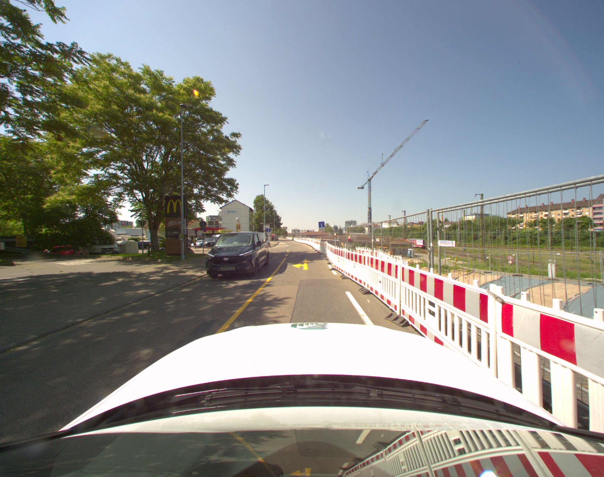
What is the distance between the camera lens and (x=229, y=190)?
19.8 m

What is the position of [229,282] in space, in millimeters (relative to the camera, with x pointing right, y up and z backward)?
(-2853, -1665, -8388)

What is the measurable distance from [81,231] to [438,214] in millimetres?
26262

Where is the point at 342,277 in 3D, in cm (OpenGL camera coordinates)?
(133, -146, -828)

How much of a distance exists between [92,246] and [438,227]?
26121mm

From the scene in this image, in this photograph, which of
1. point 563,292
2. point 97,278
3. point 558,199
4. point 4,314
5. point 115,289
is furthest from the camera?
point 563,292

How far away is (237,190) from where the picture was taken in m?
20.0

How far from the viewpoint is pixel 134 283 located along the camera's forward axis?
313 inches

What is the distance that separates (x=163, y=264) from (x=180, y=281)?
5742 mm

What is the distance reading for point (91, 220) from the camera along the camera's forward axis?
63.8 feet

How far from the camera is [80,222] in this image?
18618mm

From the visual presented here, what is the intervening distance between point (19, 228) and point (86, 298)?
2996 cm

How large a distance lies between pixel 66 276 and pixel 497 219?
13.8 meters

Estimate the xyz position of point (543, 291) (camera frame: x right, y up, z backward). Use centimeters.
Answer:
(1472, -332, -1400)

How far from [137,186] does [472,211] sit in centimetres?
1645

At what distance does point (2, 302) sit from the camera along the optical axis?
5496 mm

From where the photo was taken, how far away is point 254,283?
7909mm

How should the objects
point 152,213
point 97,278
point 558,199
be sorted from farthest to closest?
point 152,213 → point 97,278 → point 558,199

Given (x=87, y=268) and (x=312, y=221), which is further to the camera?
(x=312, y=221)

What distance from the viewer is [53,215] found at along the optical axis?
1671 cm

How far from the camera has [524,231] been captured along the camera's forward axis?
240 cm

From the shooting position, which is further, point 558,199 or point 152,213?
point 152,213

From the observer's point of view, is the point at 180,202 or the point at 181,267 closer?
the point at 181,267
